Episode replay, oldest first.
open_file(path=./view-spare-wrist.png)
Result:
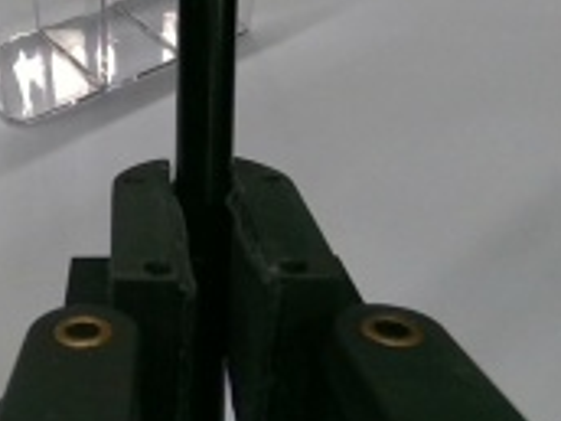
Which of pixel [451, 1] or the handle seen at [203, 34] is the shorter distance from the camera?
the handle seen at [203, 34]
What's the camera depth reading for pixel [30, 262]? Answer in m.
0.220 m
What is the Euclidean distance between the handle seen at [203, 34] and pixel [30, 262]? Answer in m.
0.165 m
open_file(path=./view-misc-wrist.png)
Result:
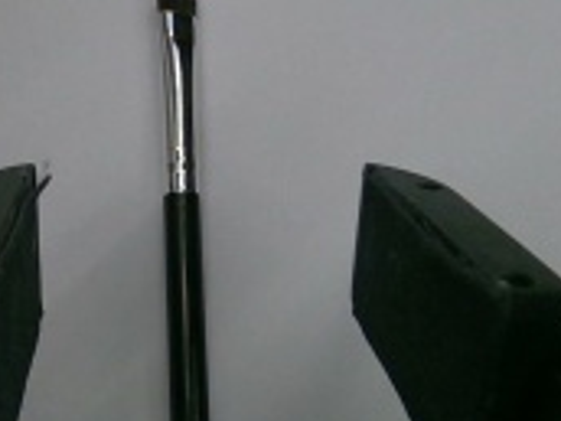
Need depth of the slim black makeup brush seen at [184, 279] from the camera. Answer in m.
0.140 m
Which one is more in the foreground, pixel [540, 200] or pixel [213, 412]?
pixel [213, 412]
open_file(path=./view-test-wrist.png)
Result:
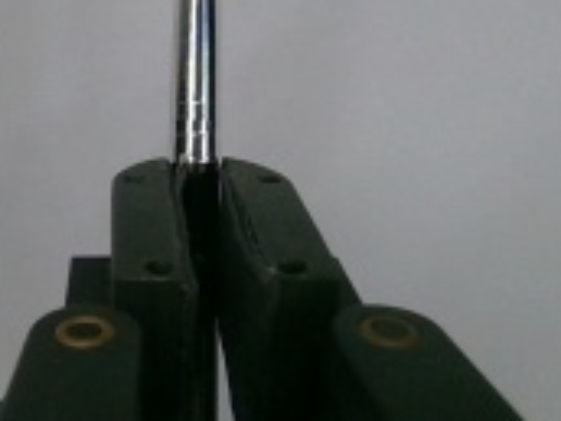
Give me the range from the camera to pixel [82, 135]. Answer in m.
0.160 m
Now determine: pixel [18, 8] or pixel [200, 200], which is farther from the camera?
pixel [18, 8]
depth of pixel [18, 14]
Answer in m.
0.165 m
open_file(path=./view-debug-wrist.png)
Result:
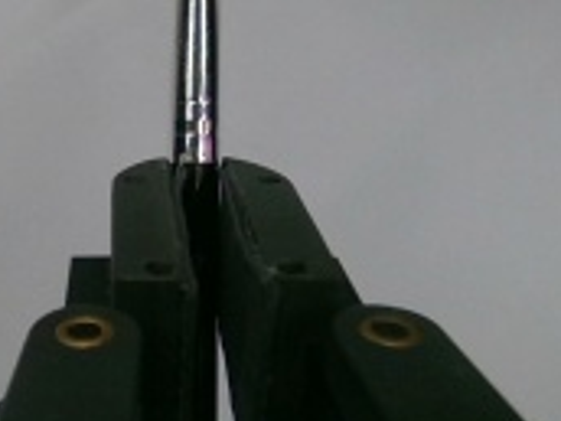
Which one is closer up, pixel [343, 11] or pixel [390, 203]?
pixel [390, 203]
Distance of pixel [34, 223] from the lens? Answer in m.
0.206 m
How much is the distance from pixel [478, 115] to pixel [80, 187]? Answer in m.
0.128 m
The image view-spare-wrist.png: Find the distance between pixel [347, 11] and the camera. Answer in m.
0.355 m
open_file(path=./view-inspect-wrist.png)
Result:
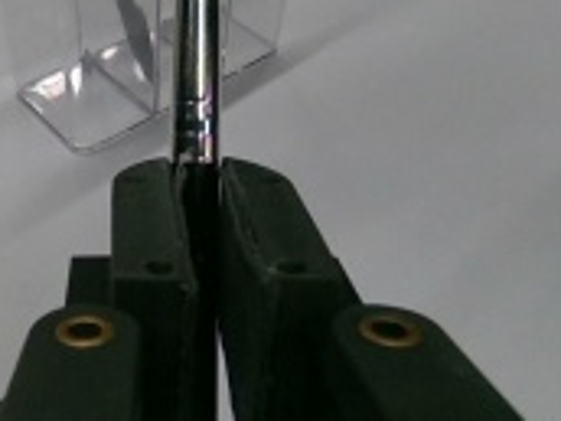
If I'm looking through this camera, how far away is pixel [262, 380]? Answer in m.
0.071 m
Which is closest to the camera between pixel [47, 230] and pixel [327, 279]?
pixel [327, 279]
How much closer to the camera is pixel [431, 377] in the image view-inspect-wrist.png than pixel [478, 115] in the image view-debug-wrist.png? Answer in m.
0.180 m
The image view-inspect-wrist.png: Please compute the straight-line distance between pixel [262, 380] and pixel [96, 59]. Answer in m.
0.224 m
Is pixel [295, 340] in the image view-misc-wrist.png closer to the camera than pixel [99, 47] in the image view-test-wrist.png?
yes
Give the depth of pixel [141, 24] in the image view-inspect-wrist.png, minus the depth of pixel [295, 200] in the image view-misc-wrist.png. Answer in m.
0.127 m
